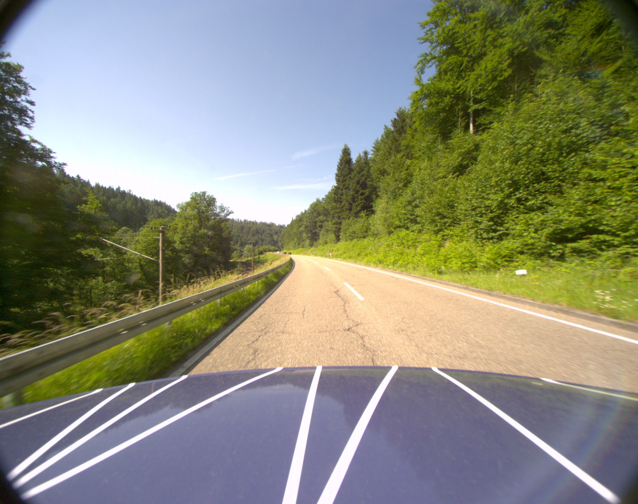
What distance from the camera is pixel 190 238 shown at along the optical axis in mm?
63419

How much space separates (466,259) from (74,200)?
34.6 meters

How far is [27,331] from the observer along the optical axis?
17.6 metres

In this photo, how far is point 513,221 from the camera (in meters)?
10.2

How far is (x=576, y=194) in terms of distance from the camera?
7.61 metres

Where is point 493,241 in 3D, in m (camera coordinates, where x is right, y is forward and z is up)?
(9.47, 12.29, 0.71)

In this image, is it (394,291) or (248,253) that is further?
(248,253)

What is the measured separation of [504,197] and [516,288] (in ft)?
20.2

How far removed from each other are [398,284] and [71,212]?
3197 centimetres

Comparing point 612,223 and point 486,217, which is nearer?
point 612,223

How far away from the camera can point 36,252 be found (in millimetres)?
19167

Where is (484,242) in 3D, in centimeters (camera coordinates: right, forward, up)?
(901, 1227, 65)

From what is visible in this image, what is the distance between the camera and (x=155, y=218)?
70.0m

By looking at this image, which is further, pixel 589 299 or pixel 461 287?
pixel 461 287

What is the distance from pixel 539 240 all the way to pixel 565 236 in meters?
0.83

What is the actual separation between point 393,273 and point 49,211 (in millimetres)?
31155

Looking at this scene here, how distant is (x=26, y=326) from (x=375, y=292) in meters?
26.1

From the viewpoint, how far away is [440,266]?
1190 cm

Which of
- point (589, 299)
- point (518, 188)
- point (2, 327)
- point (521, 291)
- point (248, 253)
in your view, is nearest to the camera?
point (589, 299)

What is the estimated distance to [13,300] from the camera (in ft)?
66.6

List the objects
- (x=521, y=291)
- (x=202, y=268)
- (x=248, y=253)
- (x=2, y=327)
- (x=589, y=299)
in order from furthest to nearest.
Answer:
(x=202, y=268)
(x=248, y=253)
(x=2, y=327)
(x=521, y=291)
(x=589, y=299)

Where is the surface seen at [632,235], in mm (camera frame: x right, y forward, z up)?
(9009, 6455, 544)

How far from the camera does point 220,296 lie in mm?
6032
